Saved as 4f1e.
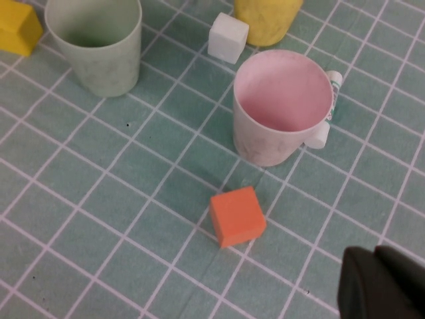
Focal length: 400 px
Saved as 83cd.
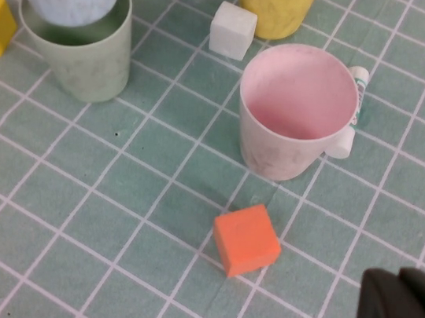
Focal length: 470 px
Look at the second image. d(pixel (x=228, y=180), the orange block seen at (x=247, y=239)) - 3 inches.
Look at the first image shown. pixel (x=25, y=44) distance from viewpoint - 16 inches.
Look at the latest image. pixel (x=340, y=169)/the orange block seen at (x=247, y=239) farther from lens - Pixel (x=340, y=169).
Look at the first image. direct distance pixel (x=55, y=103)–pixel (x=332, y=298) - 12 inches.
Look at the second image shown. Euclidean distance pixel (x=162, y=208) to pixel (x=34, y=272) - 4 inches.
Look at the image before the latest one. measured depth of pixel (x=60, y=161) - 15 inches.
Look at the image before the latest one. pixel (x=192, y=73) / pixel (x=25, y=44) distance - 7 inches.
